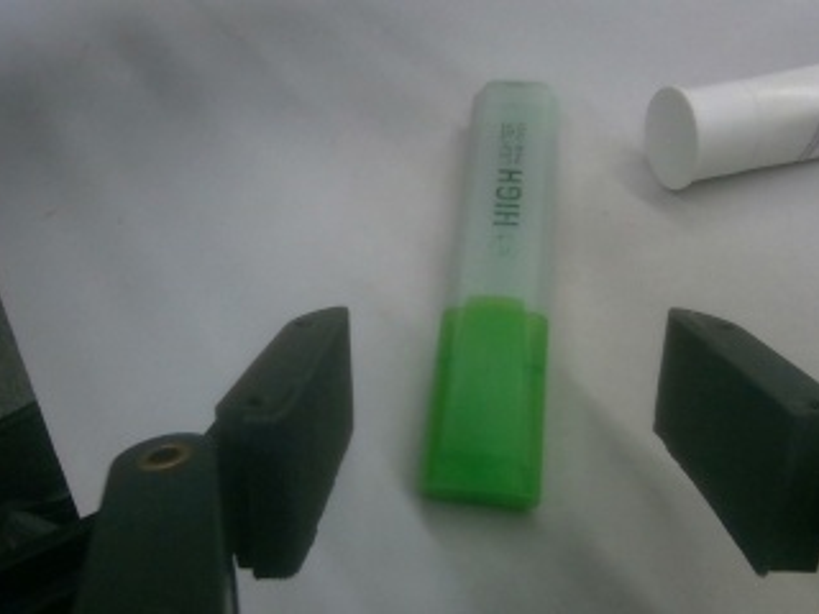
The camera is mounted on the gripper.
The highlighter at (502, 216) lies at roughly 5 inches from the camera.
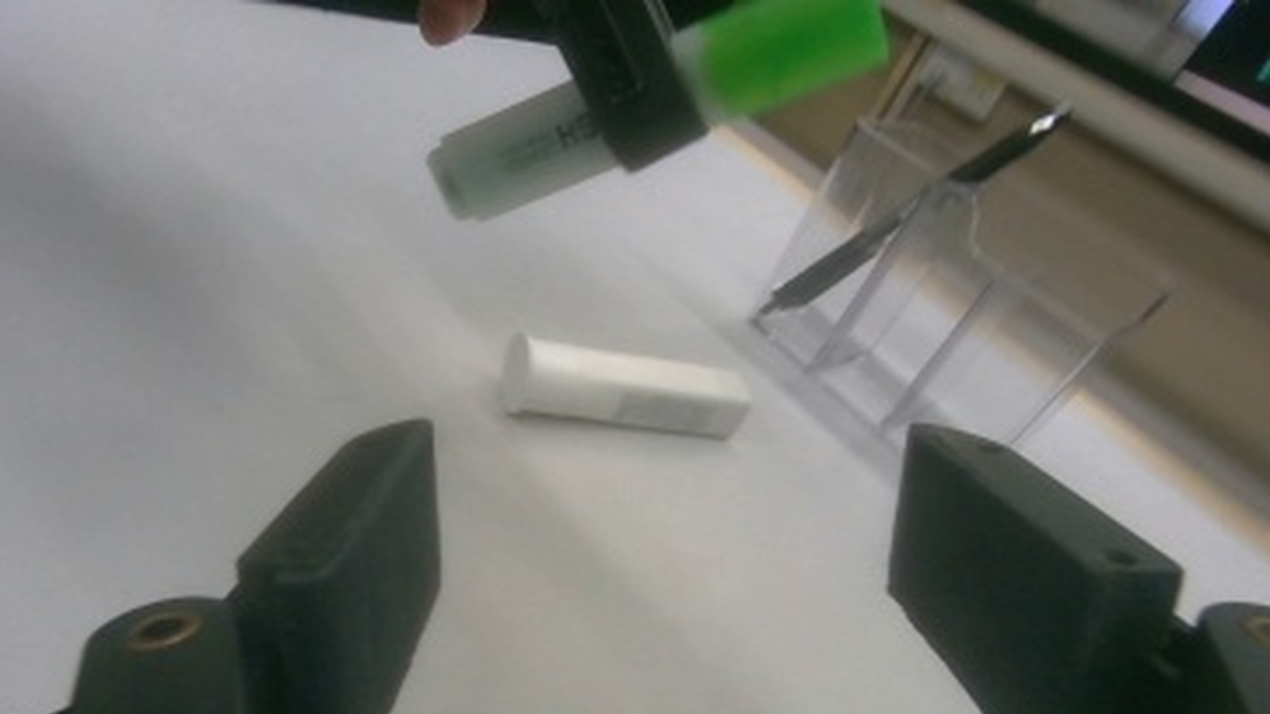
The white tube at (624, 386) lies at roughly 10 inches from the camera.
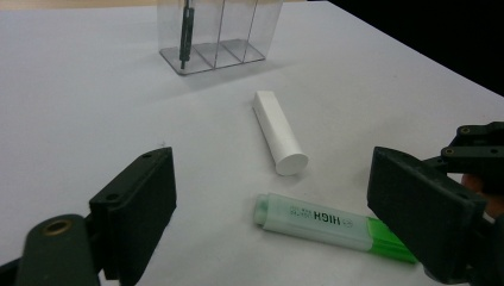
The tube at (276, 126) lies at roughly 9 inches from the camera.
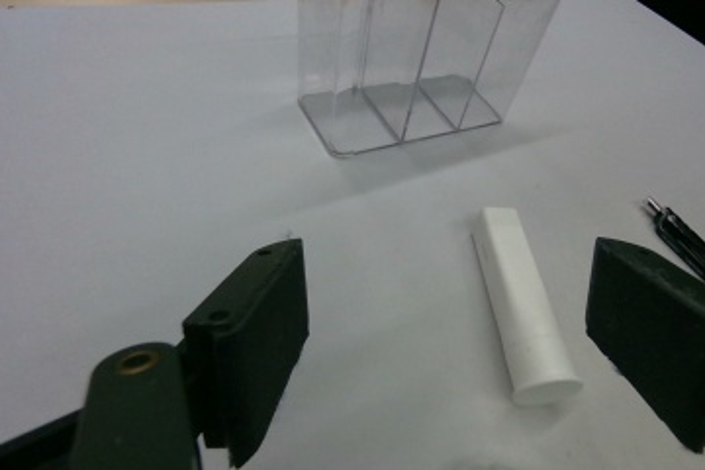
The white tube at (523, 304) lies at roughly 7 inches from the camera.
